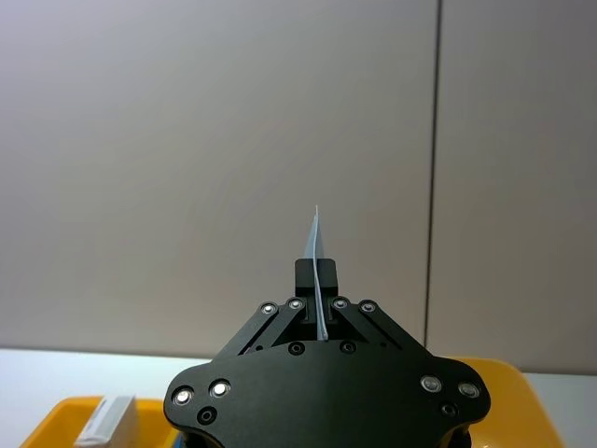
the spot at pixel (77, 15) compared to the spot at pixel (481, 389), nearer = spot at pixel (481, 389)
the spot at pixel (276, 156) depth (from camera) (m) = 0.447
camera proximity the spot at pixel (268, 77) vs the spot at pixel (90, 189) = spot at pixel (268, 77)
